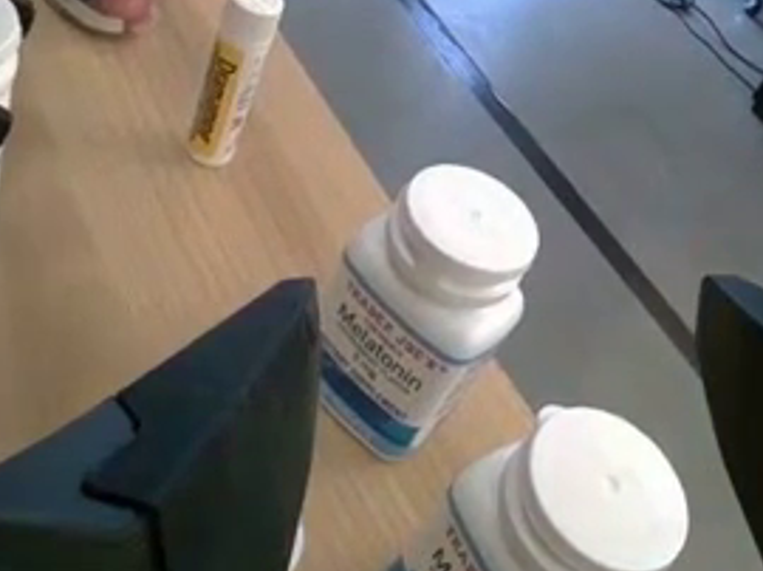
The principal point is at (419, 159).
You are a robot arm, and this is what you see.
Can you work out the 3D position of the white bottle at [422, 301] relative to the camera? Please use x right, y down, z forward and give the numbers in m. (-0.004, 0.039, 0.242)
